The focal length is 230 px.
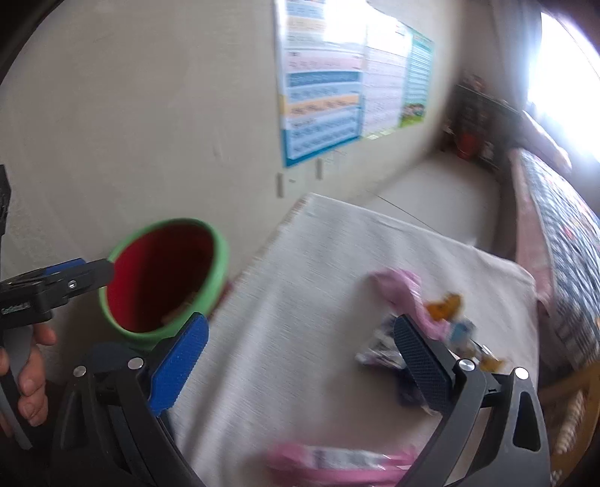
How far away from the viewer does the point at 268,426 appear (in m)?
0.202

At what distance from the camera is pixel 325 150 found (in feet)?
2.410

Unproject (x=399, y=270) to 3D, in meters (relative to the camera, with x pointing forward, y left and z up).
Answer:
(0.309, -0.142, -0.025)

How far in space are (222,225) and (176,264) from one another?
197 millimetres

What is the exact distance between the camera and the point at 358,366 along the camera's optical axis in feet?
0.816

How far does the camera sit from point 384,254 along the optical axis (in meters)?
0.363

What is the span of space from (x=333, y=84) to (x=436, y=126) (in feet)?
4.625

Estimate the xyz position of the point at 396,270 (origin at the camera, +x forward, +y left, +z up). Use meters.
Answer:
(0.304, -0.135, -0.025)

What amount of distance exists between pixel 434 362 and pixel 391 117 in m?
1.149

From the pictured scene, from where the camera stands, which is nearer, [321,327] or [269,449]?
[269,449]

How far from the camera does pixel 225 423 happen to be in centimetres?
20.0

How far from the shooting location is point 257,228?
0.722 meters

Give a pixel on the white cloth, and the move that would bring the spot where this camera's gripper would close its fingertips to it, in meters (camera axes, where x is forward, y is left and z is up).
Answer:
(300, 299), offset (0.183, 0.002, -0.028)

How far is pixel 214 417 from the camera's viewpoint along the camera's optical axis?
0.203 meters

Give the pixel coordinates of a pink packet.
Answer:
(337, 457)

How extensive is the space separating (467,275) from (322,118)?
598mm

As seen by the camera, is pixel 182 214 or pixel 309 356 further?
pixel 182 214

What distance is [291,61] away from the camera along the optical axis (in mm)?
436

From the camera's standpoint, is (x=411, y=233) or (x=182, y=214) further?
(x=182, y=214)
